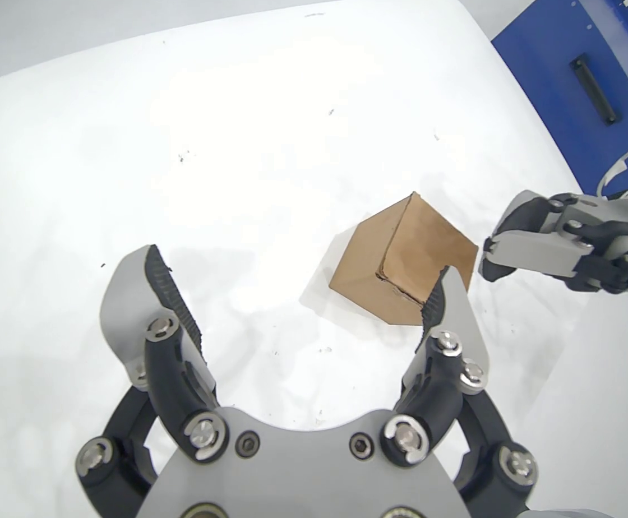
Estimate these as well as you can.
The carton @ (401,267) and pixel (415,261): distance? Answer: Somewhere around 1.5 centimeters.
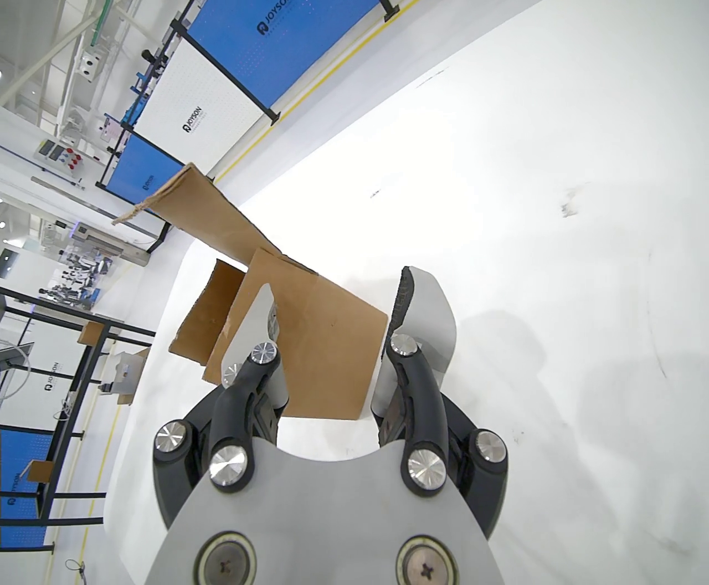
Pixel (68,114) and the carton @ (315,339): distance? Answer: Somewhere around 518.9 centimeters.
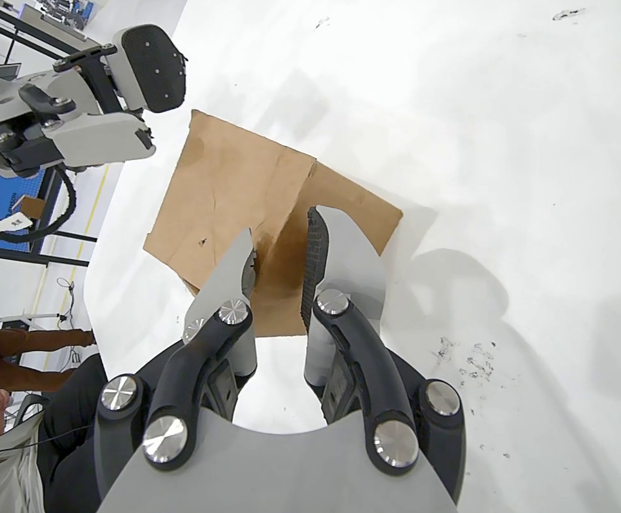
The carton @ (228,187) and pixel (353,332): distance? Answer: Somewhere around 9.2 centimeters.
